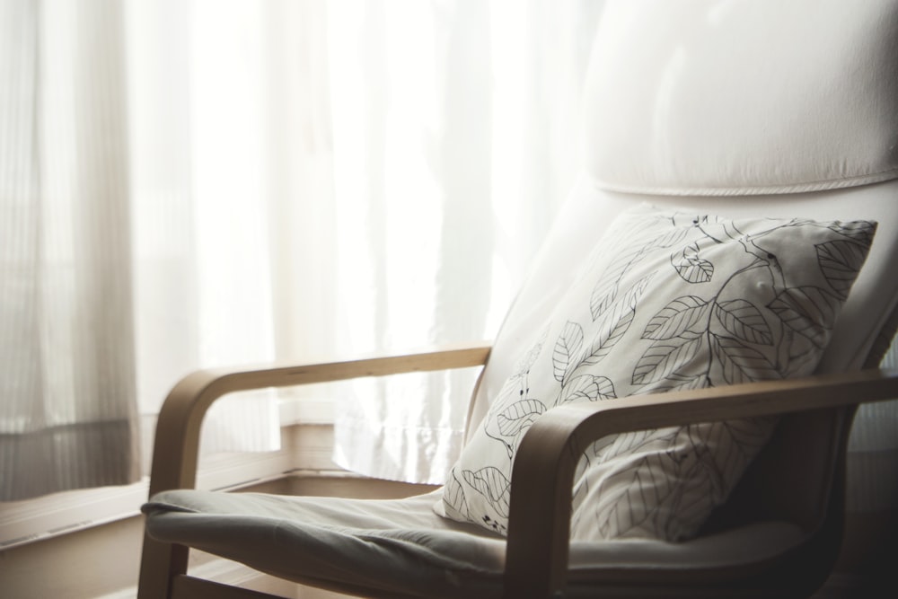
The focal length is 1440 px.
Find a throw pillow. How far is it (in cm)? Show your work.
Pixel: (664, 345)
Edge pixels: (480, 524), (872, 223)
Size in pixels = √((872 − 480)² + (524 − 223)²) = 494 px
Real size ≈ 54.5 cm
Depth = focal length × real size / size in pixels = 1440 × 54.5 / 494 = 158.9 cm
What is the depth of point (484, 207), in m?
2.345
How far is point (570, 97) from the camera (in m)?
2.307
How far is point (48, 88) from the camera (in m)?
2.037
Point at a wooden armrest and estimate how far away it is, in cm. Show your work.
Pixel: (260, 377)
Edge pixels: (155, 436), (487, 345)
Size in pixels = √((487 − 155)² + (436 − 345)²) = 344 px
Real size ≈ 42.2 cm
Depth = focal length × real size / size in pixels = 1440 × 42.2 / 344 = 176.7 cm
